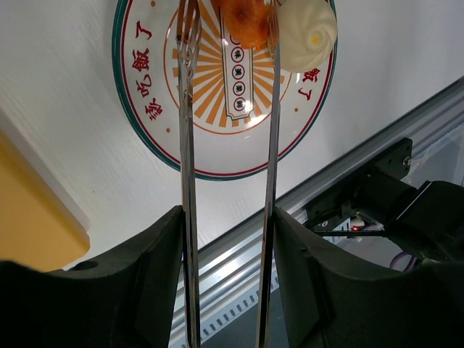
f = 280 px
Q1. Are the gripper and the plate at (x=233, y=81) aligned to within 0.73 in?
[1] Yes
[2] No
A1. 1

Q2. What is the depth gap between the gripper fingertips and the plate, along the approach direction only?
[1] 6 in
[2] 10 in
[3] 20 in
[4] 37 in
A2. 1

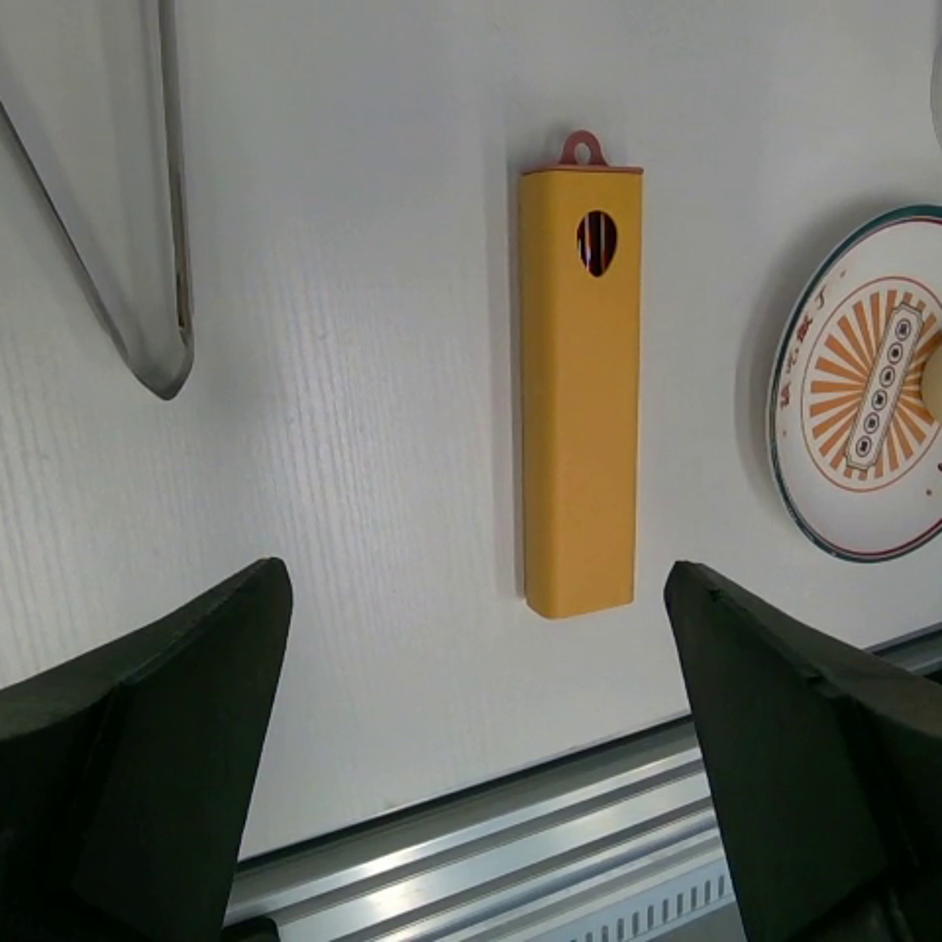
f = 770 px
Q3. What is the depth gap between the gripper fingertips and the patterned plate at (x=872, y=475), along the approach direction only?
[1] 2 in
[2] 4 in
[3] 18 in
[4] 9 in
A3. 4

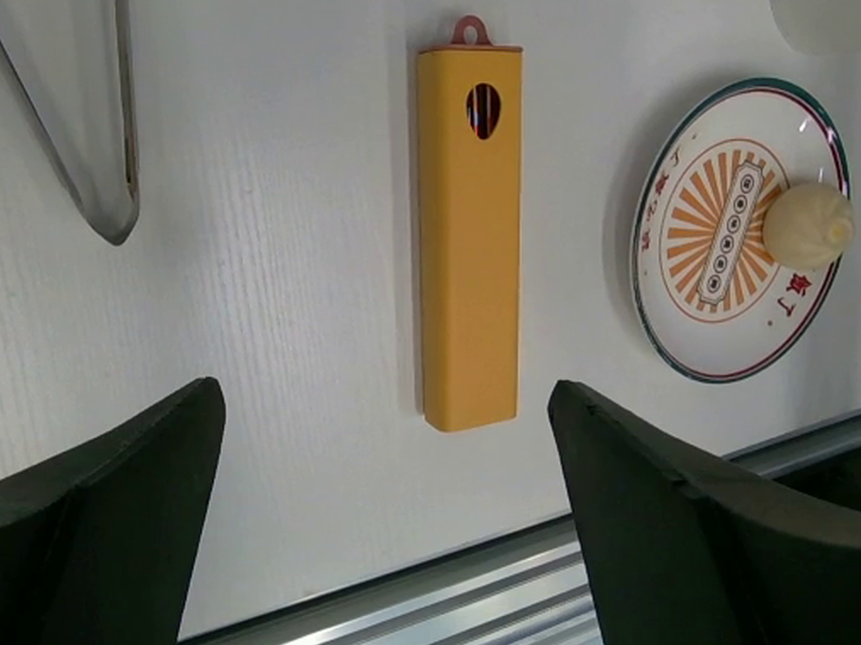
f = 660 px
Q4. What is the depth gap between the gripper fingertips and the patterned plate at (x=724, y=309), along the approach direction only?
[1] 9 in
[2] 5 in
A4. 1

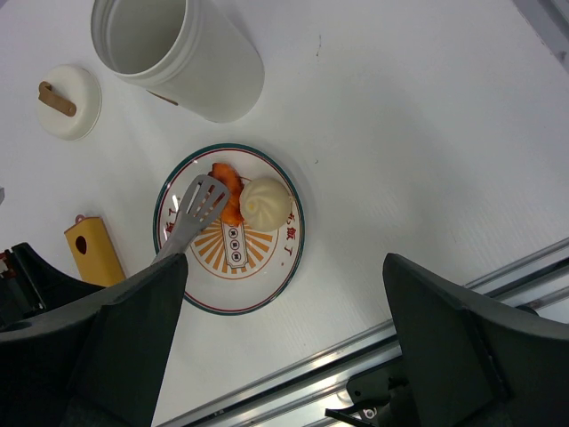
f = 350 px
Q5. What is the depth gap between the gripper fingertips and the patterned plate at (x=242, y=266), along the approach direction only?
[1] 6 in
[2] 3 in
A5. 1

